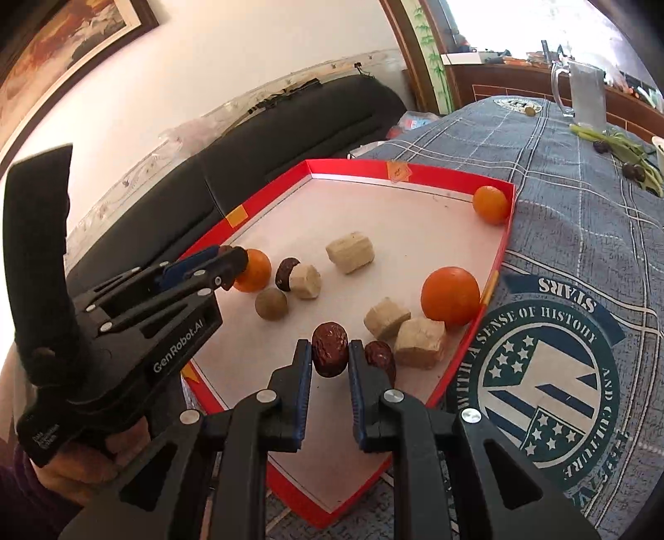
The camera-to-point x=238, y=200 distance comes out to 32.9 in.
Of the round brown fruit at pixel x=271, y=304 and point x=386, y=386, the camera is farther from the round brown fruit at pixel x=271, y=304.
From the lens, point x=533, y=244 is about 5.9 in away.
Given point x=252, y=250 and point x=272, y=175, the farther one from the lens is point x=272, y=175.
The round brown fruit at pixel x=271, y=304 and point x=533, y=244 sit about 7.9 in from each other.
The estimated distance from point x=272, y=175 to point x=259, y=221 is 26.7 in.
